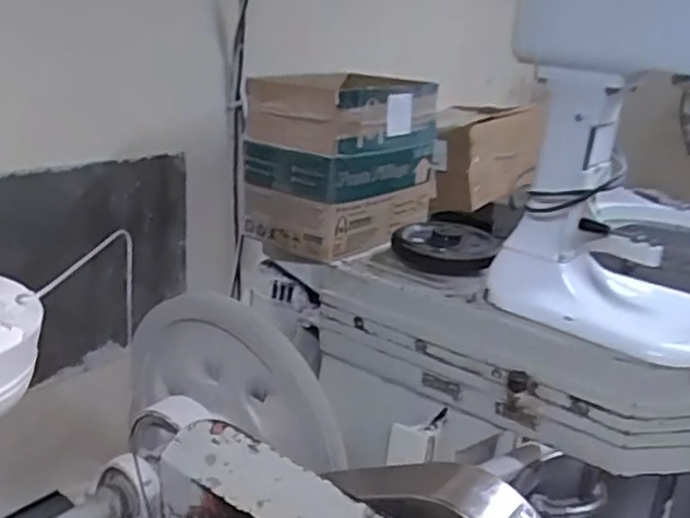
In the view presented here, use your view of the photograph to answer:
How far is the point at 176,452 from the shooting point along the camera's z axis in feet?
2.37

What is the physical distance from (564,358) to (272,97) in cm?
66.6

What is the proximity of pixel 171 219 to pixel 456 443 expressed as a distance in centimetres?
73.2

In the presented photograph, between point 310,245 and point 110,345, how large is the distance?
0.47 m

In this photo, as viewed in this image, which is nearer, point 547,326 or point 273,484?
point 273,484

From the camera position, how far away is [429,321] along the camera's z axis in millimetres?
1142

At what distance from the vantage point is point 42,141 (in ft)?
5.21

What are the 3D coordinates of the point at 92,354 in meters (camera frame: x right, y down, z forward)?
(-0.505, 0.191, 1.353)

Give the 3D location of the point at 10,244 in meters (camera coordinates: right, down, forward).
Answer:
(-0.584, -0.026, 1.180)

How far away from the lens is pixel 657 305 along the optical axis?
109.4 cm

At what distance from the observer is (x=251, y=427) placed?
100.7 cm

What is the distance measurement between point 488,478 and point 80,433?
892mm

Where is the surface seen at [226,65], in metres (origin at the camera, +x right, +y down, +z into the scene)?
(-0.265, -0.433, 1.520)

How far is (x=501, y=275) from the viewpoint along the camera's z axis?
111.6 centimetres

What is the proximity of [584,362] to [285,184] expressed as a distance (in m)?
0.60

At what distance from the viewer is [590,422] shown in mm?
1010

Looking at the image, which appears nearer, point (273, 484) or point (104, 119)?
point (273, 484)

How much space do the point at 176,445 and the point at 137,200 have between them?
746 millimetres

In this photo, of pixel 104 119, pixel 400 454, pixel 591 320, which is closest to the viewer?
pixel 591 320

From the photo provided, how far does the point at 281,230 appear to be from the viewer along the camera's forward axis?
4.190 feet

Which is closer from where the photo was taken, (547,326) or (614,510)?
(547,326)

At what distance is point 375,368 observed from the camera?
1.23 m

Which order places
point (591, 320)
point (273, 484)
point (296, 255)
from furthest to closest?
point (296, 255) > point (591, 320) > point (273, 484)
